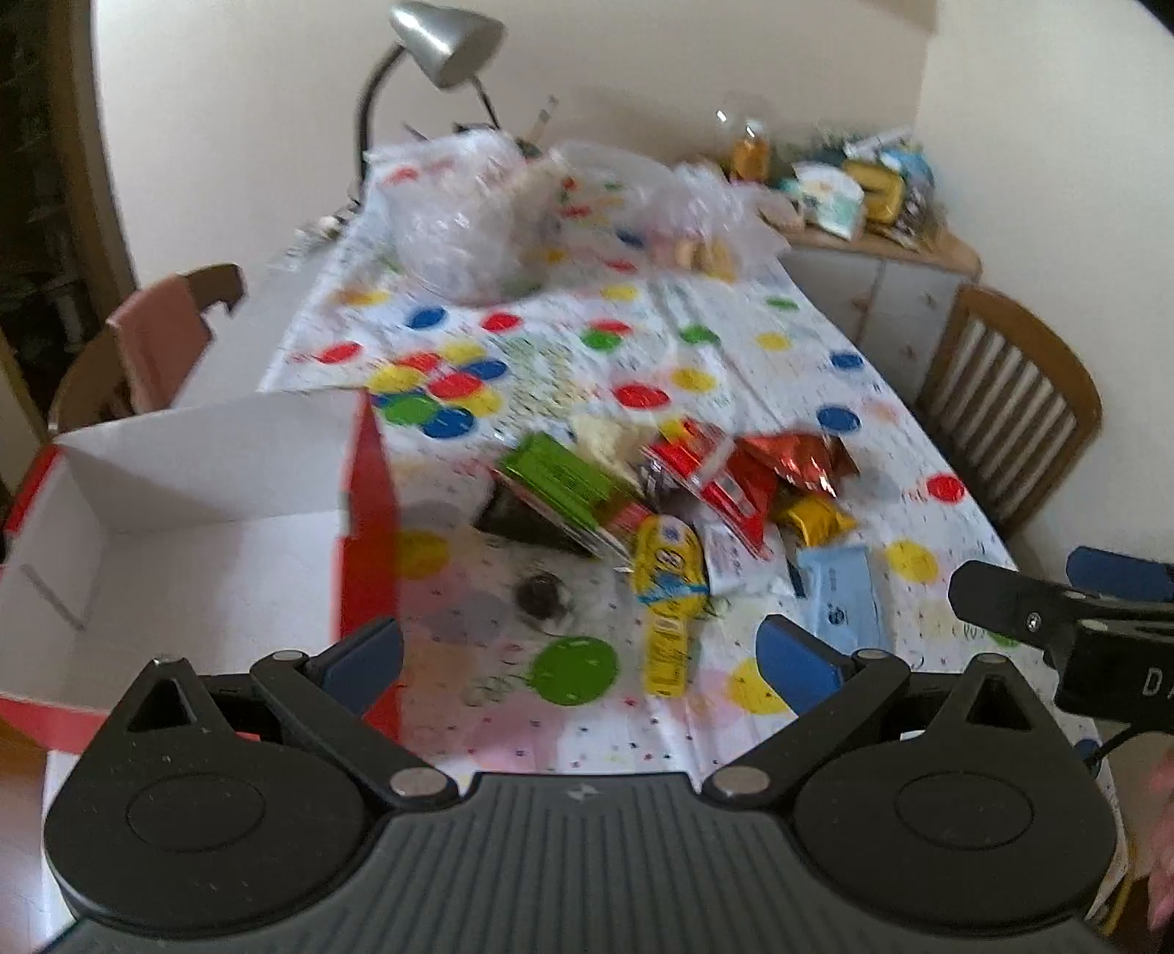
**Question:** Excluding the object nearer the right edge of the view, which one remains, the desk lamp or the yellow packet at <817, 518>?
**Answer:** The desk lamp

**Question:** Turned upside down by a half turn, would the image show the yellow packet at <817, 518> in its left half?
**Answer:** Yes

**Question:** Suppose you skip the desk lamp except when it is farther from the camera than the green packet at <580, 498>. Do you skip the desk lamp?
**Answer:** No

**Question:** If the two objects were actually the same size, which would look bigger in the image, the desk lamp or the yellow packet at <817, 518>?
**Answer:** The yellow packet

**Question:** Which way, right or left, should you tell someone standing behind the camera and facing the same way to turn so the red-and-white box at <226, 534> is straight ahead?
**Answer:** Left

